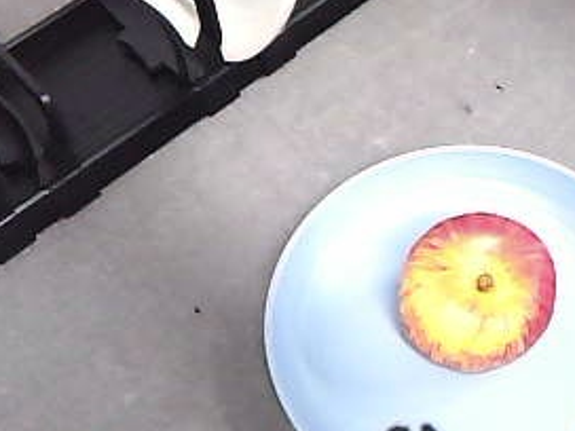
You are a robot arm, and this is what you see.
Operator: The point at x=182, y=284: more than 20 cm from the lens or not?
(a) Yes (b) No
Robot: a
Operator: Assess if the point at x=417, y=292 is at a larger distance from the camera than the point at x=17, y=216.
(a) Yes (b) No
Robot: b
Operator: Estimate the distance from the camera to the apple at x=478, y=290.
(a) 45.4 cm (b) 64.7 cm (c) 31.8 cm
Robot: a
